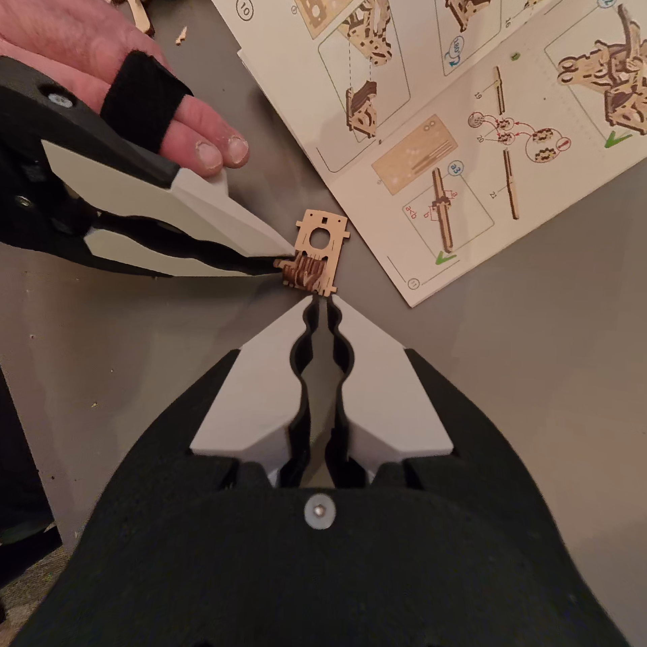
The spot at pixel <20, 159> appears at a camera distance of 10 cm.
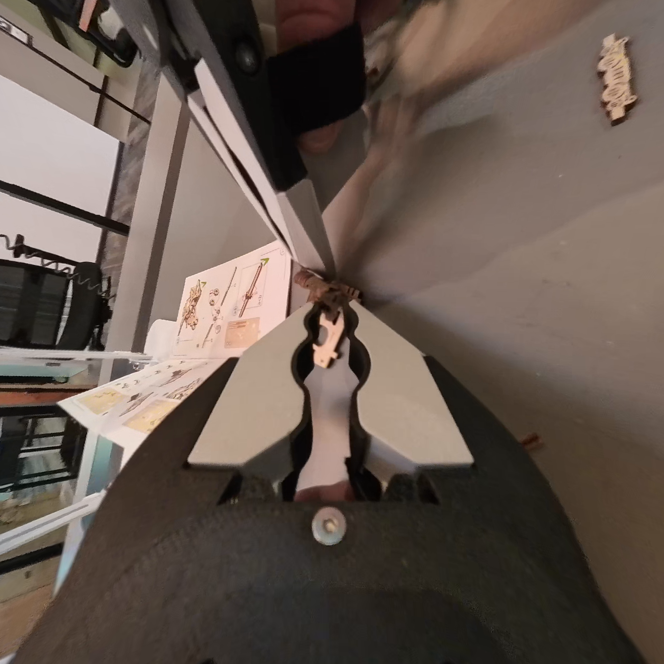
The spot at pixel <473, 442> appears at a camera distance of 7 cm.
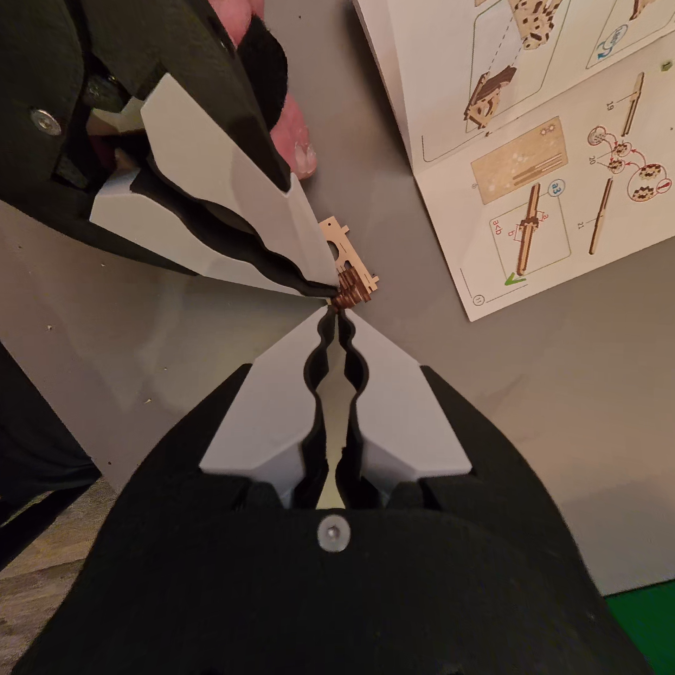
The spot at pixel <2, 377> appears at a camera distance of 23 cm.
